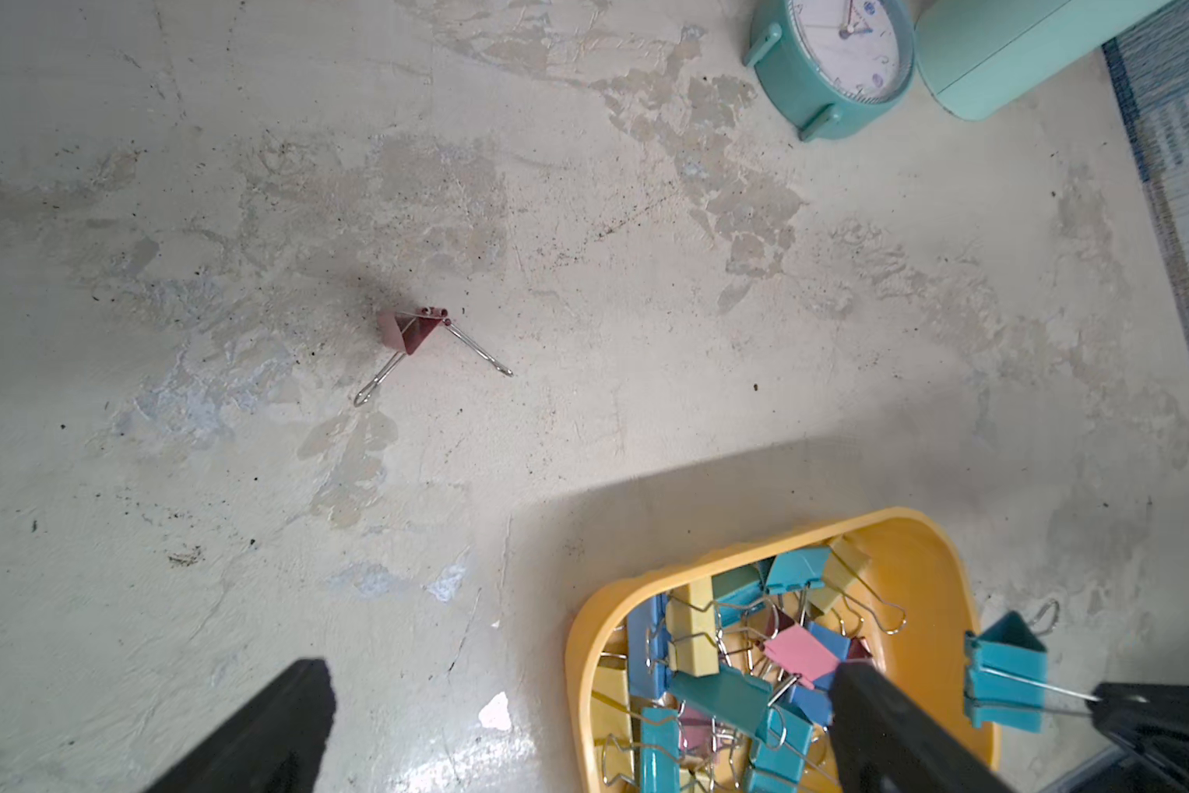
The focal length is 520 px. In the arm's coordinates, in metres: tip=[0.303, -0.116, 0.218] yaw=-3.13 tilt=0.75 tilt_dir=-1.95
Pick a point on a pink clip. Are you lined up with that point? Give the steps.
Pink clip: at (794, 648)
Where the gripper would land if lowered vertically: (460, 570)
Gap right in the picture ≈ 0.191 m
Gap up in the picture ≈ -0.045 m
Picture right, in the arm's axes = (cos(yaw), sin(yaw)) = (cos(-3.13), sin(-3.13)) = (-1.000, -0.012)
Picture up, in the arm's axes = (-sin(yaw), cos(yaw)) = (0.012, -1.000)
Move = gap right · picture right + gap up · picture up = 0.191 · (-1.000, -0.012) + (-0.045) · (0.012, -1.000) = (-0.192, 0.043) m
Target = tip + move = (0.303, -0.116) + (-0.192, 0.043) = (0.111, -0.073) m
Distance to move = √((-0.192)² + 0.043²) = 0.197 m
Lined up (within 0.02 m)? 0.197 ≥ 0.02, so no
